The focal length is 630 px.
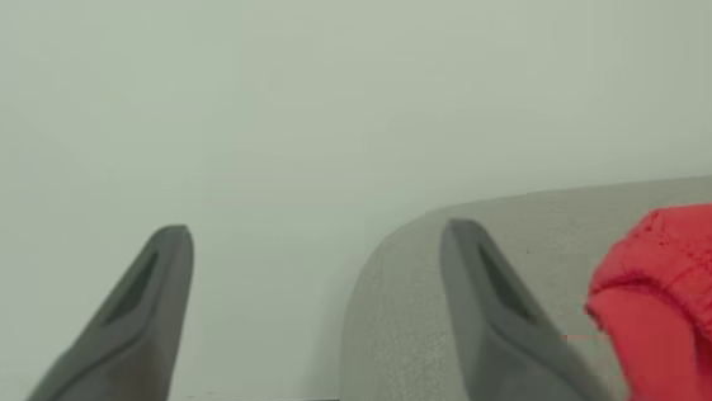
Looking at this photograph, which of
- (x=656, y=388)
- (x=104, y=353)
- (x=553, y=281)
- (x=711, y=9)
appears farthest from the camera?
(x=711, y=9)

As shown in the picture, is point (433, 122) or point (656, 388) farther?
point (433, 122)

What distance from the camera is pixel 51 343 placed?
60.5 cm

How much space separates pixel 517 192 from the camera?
1.714ft

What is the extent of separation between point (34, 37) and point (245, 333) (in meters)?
0.325

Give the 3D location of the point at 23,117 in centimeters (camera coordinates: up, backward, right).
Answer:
(6.7, -47.6, -26.4)

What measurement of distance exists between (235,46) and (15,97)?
0.181 metres

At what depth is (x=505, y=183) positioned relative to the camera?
0.518m

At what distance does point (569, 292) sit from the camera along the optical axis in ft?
1.120

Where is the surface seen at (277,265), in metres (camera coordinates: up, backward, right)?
(-0.058, -0.560, -0.071)

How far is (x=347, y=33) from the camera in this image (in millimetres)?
451

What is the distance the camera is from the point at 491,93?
1.567ft

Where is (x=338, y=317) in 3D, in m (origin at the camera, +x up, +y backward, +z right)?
(-0.111, -0.595, -0.017)

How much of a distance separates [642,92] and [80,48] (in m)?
0.411

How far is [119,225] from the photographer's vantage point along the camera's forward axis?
1.745ft

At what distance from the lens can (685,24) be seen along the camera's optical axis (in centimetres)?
45.5

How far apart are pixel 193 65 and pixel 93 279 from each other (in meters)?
0.239

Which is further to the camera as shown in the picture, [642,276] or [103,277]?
[103,277]

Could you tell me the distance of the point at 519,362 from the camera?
0.082 metres

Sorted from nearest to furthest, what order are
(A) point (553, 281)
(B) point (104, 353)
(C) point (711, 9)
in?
(B) point (104, 353), (A) point (553, 281), (C) point (711, 9)

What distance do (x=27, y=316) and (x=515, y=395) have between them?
2.028ft

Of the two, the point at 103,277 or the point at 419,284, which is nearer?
the point at 419,284

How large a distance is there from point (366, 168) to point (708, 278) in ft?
1.214
